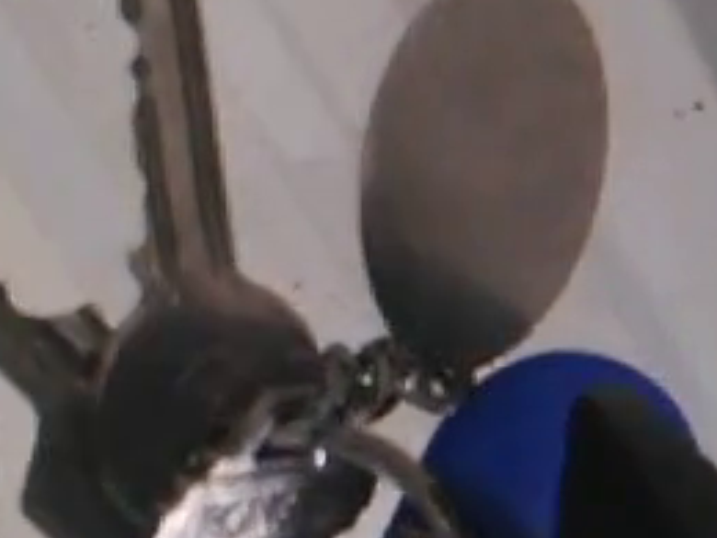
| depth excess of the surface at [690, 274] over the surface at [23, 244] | 6.6 cm. |
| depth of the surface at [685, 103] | 33.3 cm. |
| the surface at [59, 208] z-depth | 27.6 cm. |
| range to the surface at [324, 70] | 29.5 cm. |
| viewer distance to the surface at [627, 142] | 32.8 cm. |
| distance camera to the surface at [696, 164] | 33.7 cm. |
